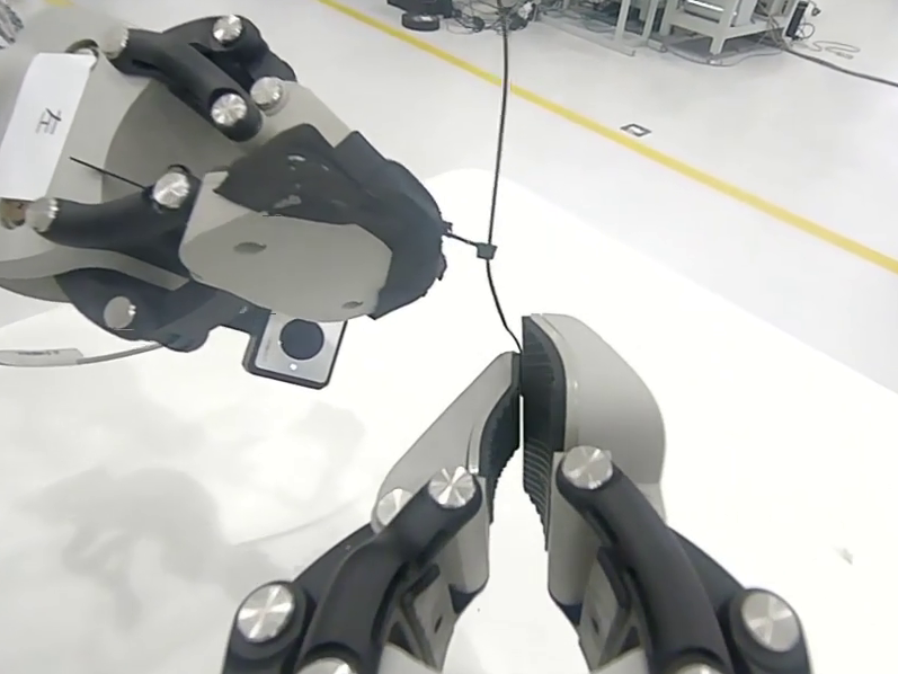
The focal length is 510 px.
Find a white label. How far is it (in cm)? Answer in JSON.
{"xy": [55, 81], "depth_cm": 12.3}
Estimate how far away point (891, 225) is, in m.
2.05
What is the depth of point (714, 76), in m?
3.17
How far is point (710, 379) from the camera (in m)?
0.42
